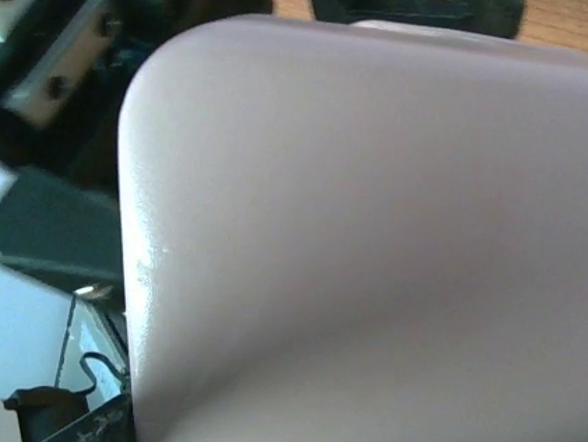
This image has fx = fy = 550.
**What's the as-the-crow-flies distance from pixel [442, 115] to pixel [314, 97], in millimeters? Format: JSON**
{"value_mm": 15}

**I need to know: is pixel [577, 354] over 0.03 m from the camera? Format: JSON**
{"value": true}

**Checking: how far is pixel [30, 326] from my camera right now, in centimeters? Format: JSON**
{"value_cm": 76.3}

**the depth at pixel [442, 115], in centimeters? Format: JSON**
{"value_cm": 6.2}

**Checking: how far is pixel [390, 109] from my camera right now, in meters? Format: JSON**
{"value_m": 0.063}

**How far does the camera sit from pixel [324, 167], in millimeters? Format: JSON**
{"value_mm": 65}

